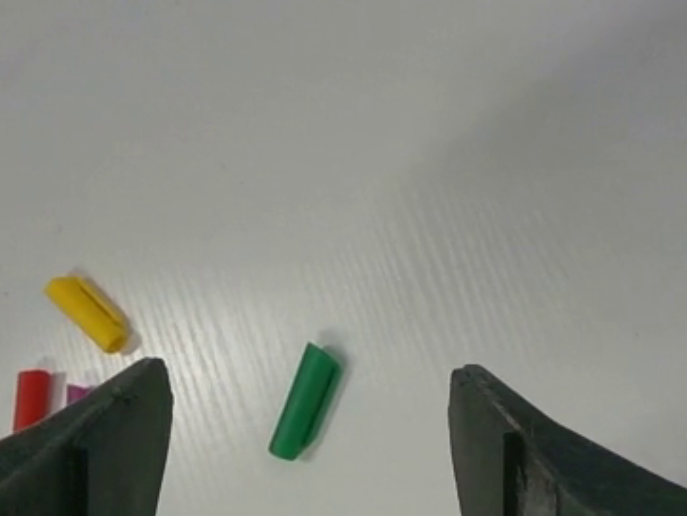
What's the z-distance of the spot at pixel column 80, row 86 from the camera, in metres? Looks like 0.337 metres.
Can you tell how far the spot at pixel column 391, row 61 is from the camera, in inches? 11.3 inches or so.
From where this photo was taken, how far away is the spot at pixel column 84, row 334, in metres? The spot at pixel column 84, row 334 sits about 0.311 metres away.
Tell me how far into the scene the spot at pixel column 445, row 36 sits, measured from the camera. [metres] Somewhere near 0.283 metres.
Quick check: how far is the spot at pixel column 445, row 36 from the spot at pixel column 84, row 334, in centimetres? Around 18.9 centimetres, point to point.
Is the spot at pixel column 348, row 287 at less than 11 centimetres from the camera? No
